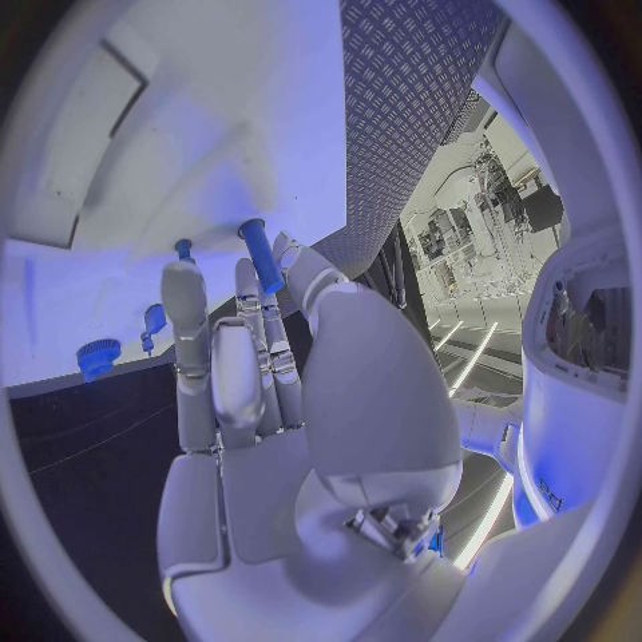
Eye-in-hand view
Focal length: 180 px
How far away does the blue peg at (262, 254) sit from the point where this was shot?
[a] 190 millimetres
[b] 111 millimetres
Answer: [b]
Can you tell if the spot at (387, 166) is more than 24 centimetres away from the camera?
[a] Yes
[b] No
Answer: [b]
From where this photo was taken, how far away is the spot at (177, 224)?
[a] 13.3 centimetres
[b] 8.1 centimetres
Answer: [b]
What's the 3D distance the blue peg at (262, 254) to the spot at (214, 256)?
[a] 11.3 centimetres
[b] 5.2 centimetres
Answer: [b]
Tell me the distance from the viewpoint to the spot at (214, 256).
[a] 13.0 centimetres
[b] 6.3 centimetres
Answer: [a]
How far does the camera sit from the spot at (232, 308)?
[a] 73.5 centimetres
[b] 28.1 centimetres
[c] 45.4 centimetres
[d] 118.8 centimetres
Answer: [b]
